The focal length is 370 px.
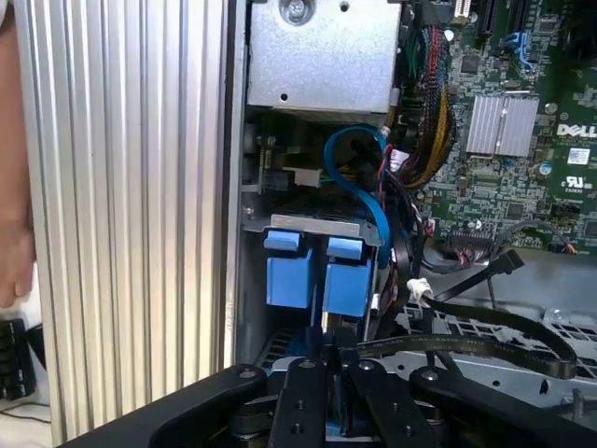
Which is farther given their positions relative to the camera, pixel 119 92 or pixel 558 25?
pixel 119 92

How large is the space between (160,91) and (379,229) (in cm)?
25.3

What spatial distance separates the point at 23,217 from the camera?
526mm

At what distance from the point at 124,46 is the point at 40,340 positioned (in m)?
0.488

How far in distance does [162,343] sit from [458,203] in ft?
1.089

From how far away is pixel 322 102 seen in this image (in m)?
0.159

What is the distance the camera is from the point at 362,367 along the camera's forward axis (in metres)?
0.115

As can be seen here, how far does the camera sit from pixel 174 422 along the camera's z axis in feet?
0.278

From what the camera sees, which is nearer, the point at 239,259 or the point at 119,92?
the point at 239,259

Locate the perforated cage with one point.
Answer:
(560,330)

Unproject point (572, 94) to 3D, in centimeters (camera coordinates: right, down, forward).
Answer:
(19.6, -9.6, 26.2)

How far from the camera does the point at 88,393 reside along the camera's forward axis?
1.451 feet

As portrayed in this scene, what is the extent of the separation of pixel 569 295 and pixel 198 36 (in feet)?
1.281

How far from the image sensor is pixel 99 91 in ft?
1.168

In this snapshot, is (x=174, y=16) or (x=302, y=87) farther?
(x=174, y=16)

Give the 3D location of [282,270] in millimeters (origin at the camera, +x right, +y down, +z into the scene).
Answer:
(-9, 21, 188)

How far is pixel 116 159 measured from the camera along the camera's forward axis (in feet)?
1.203

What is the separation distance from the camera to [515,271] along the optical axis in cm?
30.9
